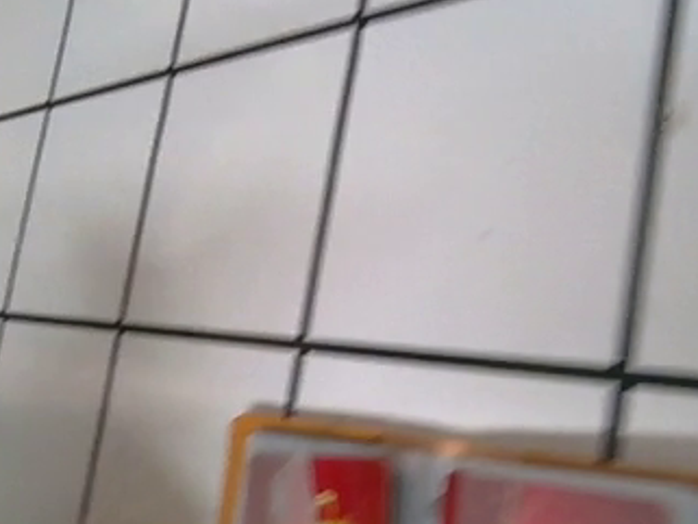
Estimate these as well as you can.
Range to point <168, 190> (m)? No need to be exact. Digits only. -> 0.32
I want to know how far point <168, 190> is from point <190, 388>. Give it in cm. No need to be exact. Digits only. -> 8
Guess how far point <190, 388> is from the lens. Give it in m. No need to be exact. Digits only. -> 0.28
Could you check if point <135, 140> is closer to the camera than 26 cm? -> no
